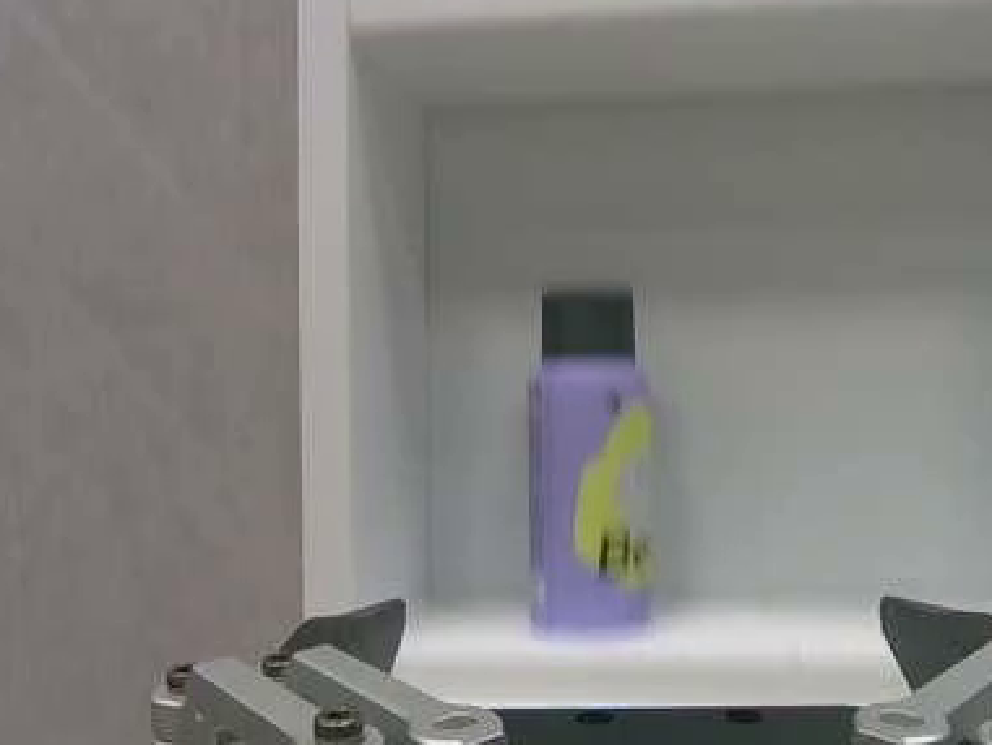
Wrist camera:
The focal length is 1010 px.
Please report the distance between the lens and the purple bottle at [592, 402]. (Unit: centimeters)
About 32 centimeters
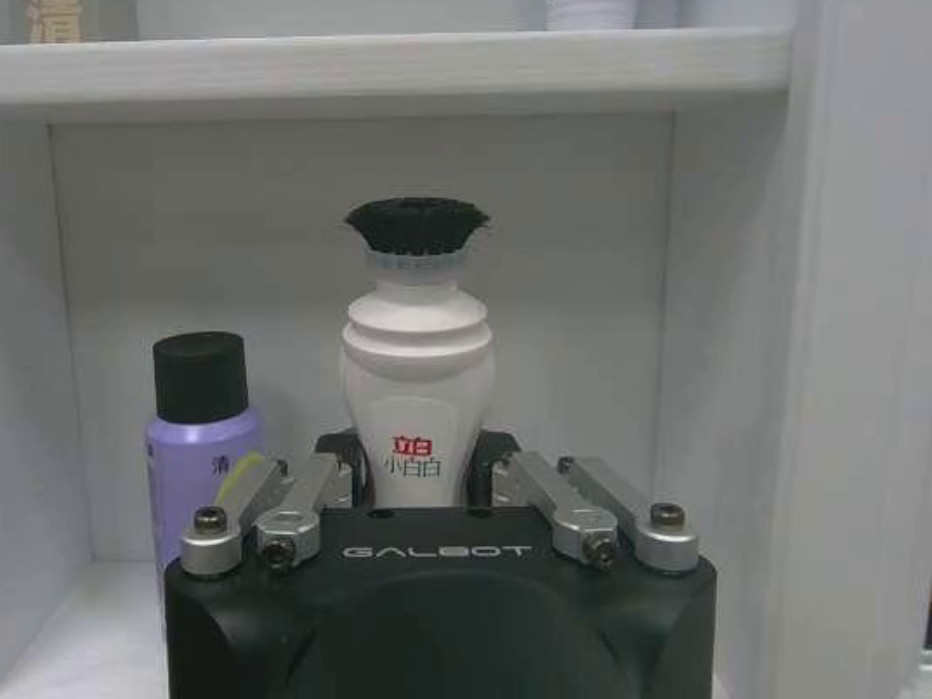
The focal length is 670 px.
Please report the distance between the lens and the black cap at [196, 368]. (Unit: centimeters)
About 24 centimeters
